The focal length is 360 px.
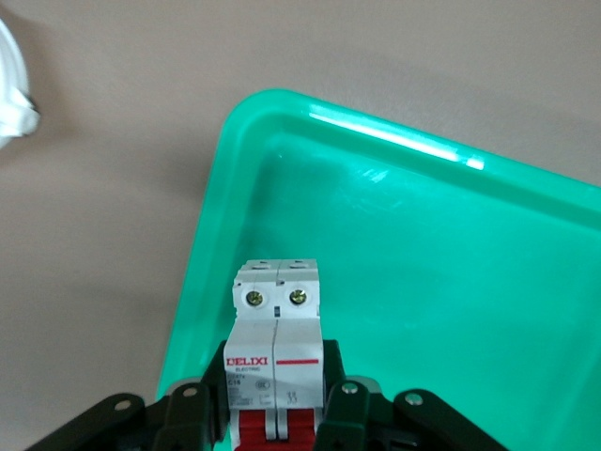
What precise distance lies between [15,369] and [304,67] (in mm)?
333

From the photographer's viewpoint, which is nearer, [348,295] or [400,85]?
[400,85]

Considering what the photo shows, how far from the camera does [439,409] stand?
10.3 centimetres

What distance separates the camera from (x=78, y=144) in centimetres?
26.0

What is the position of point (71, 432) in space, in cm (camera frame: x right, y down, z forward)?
(-6.1, 5.5, 9.6)

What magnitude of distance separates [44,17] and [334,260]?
0.260 m

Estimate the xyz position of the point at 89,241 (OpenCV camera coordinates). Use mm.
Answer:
(-162, 11, 274)

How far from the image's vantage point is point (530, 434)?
287 mm

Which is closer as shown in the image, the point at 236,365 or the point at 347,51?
the point at 236,365

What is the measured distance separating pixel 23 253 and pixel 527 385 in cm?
40.4

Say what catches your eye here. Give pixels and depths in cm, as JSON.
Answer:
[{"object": "green tray", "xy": [441, 283], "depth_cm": 26.7}, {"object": "circuit breaker", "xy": [277, 352], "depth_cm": 13.6}]

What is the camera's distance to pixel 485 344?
0.275 meters

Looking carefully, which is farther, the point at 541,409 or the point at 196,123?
the point at 541,409

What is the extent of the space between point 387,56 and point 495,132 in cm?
9.0

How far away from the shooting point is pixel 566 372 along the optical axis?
276 mm

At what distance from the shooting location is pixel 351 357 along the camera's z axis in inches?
11.08

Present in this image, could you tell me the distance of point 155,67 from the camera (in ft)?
0.814

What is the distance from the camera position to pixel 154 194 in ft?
0.869
